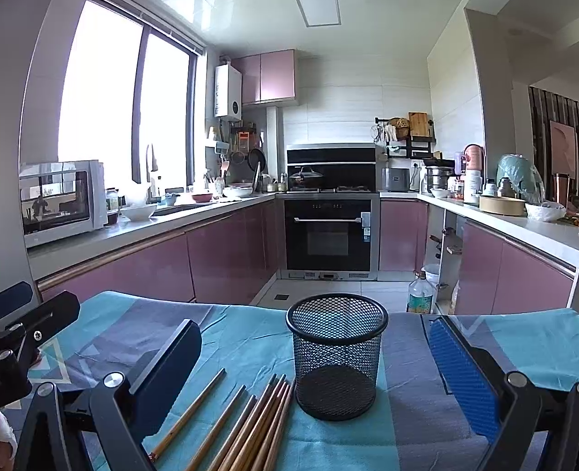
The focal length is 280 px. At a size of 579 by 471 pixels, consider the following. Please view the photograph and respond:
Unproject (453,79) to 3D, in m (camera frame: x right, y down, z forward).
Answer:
(1.231, -1.225, 1.647)

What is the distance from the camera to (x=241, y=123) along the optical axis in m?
2.694

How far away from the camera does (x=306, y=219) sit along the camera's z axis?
2.341m

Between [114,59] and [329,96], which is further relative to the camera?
[329,96]

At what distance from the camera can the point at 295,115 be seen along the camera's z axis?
2708mm

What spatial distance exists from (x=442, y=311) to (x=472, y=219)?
2.330ft

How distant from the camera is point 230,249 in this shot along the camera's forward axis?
5.210 ft

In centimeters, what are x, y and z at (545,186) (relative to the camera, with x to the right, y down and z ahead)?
(282.9, -58.0, 212.1)

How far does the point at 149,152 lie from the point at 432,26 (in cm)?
228.0

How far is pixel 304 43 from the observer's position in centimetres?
218.6

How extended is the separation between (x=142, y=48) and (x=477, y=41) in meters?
2.224

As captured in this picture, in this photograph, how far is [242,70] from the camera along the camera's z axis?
97.54 inches

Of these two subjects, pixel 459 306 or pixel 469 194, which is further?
pixel 469 194

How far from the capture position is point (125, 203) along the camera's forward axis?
1369 millimetres

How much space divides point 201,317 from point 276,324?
116 mm

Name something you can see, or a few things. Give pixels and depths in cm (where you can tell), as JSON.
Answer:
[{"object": "empty black mesh cup", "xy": [337, 354]}, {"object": "oven", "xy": [330, 238], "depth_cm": 233.5}]

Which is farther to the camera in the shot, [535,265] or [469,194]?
[469,194]

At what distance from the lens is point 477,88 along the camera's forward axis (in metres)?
1.286
